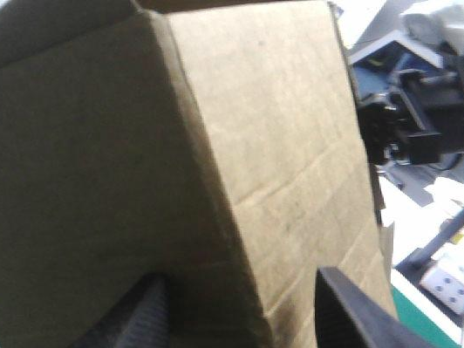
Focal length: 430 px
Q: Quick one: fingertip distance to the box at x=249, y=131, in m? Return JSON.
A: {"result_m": 0.048}
